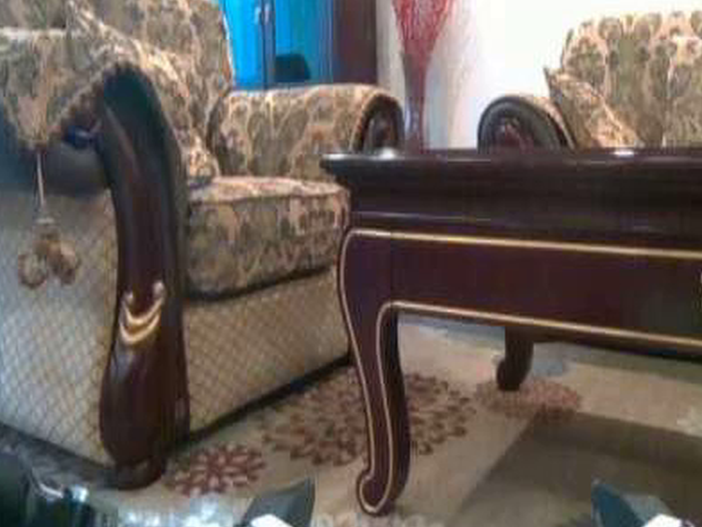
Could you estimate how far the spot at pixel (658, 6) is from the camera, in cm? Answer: 245.5
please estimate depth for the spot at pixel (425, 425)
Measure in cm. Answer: 140.8
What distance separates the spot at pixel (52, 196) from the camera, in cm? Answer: 116.1
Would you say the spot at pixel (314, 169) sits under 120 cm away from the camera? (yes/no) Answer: no
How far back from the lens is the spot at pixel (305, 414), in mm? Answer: 1497
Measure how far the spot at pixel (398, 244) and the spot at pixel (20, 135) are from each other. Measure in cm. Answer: 61.5
